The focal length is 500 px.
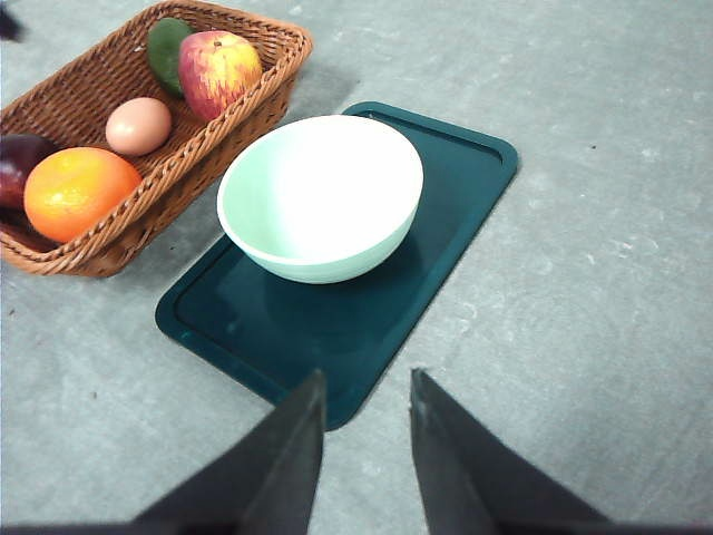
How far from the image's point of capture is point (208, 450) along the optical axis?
11.67 inches

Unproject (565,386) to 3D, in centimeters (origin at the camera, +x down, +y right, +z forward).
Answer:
(7.0, 11.6, 29.4)

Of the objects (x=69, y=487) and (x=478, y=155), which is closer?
(x=69, y=487)

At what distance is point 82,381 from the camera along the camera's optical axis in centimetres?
33.3

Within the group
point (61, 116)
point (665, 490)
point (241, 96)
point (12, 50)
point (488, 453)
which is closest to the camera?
point (488, 453)

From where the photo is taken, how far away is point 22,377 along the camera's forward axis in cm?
34.1

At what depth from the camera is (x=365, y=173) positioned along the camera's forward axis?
0.363 metres

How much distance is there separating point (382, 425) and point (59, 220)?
250 millimetres

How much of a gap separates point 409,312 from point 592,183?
0.178m

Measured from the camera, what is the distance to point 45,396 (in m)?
0.330

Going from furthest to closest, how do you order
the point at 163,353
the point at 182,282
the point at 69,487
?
1. the point at 182,282
2. the point at 163,353
3. the point at 69,487

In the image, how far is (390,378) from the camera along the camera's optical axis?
1.015 ft

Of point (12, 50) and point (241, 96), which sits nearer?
point (241, 96)

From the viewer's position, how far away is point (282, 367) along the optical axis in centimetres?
31.7

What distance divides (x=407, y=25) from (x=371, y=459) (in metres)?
0.449

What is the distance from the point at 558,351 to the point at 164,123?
0.360 metres

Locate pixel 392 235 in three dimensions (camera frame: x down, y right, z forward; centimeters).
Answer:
(-1.8, 1.6, 29.9)

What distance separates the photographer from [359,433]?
293mm

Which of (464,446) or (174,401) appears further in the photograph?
(174,401)

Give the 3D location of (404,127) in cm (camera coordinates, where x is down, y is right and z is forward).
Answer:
(-12.1, 3.4, 43.8)

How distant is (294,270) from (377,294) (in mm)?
70

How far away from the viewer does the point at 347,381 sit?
1.006ft

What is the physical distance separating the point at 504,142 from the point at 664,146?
0.400 feet
